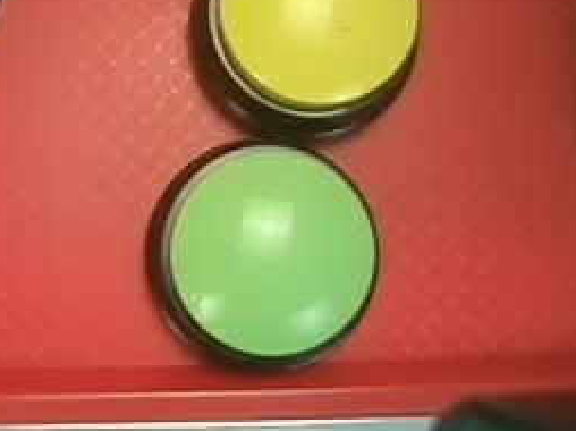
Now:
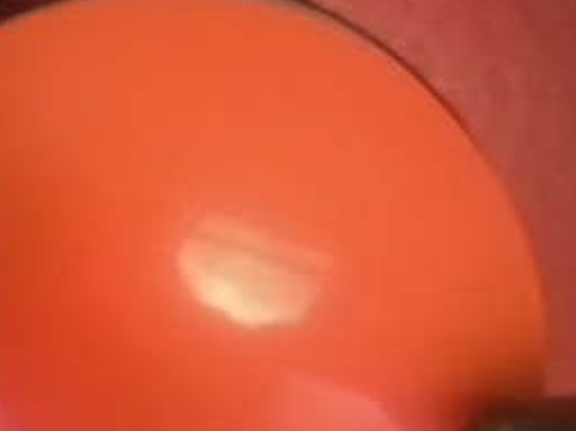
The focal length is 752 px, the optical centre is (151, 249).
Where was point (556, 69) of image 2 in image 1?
out of view
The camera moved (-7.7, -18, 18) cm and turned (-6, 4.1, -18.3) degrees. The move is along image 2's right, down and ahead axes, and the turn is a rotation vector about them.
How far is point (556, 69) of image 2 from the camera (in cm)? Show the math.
Same point in image 1: out of view, so can't triangulate
Depth ≈ 9.8 cm
